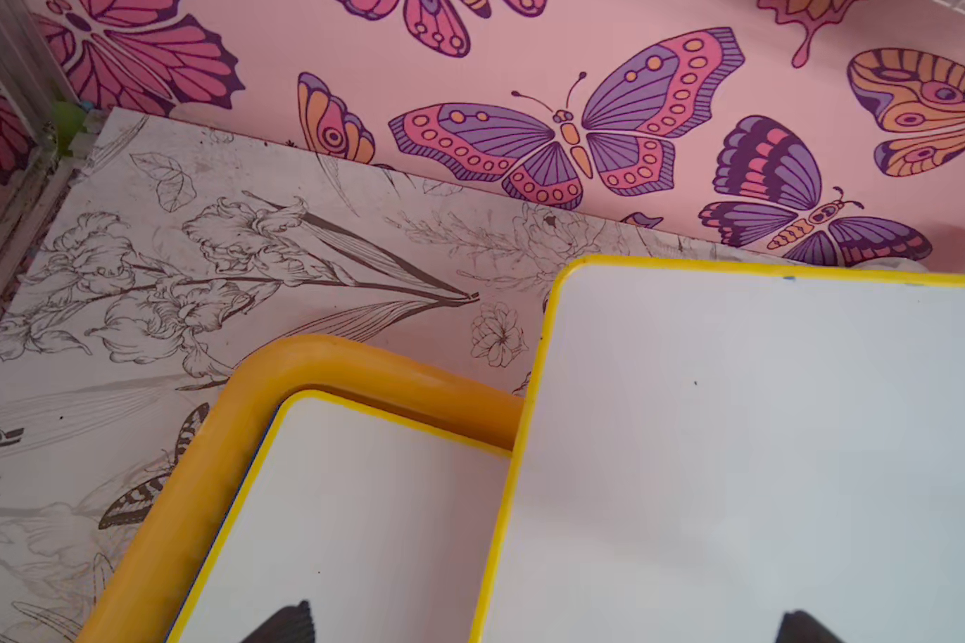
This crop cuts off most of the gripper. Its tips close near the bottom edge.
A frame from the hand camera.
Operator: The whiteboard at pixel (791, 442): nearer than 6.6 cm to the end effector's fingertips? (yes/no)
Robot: no
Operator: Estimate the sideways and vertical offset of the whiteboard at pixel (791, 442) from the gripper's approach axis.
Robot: right 9.6 cm; down 2.0 cm
